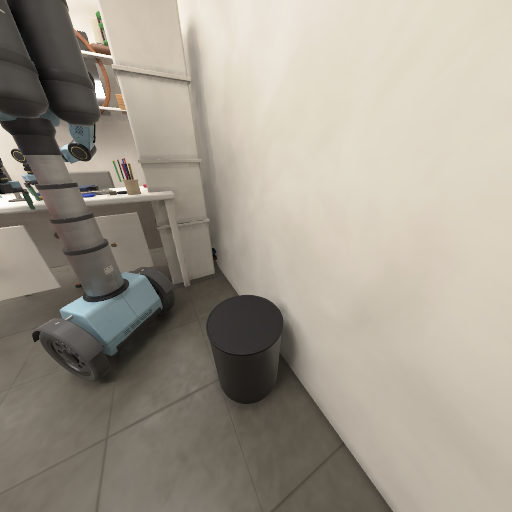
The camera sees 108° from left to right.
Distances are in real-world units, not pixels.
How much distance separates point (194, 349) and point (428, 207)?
1167 millimetres

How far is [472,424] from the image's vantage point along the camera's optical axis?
1.117ft

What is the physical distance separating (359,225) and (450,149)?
191mm

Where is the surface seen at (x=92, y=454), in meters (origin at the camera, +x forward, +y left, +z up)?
(0.682, 0.606, -0.735)

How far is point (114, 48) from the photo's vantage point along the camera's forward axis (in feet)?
3.115

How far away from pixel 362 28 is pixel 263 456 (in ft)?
3.997

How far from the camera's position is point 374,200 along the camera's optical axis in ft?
1.320

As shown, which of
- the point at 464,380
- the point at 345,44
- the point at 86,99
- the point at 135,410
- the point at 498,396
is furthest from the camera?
the point at 135,410

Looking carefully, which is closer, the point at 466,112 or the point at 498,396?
the point at 466,112

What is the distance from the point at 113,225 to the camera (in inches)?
45.17

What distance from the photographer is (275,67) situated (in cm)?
57.0

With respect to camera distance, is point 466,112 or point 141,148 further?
point 141,148

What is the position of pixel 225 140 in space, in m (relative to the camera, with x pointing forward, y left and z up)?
(1.026, 0.170, 0.643)

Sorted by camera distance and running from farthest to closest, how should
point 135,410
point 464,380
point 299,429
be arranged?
point 135,410, point 299,429, point 464,380

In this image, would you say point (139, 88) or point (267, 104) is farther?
point (139, 88)

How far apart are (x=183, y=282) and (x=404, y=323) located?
1593 mm

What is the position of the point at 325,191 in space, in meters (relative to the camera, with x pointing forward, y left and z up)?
(0.511, -0.193, 0.179)

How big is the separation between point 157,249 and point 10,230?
135.9 centimetres

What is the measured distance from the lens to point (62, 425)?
2.493ft

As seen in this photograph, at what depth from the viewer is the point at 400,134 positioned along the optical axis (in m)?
0.336

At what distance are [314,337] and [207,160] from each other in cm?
138.6

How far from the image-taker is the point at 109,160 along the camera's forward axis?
2.202 metres

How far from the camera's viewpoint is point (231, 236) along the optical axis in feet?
4.310
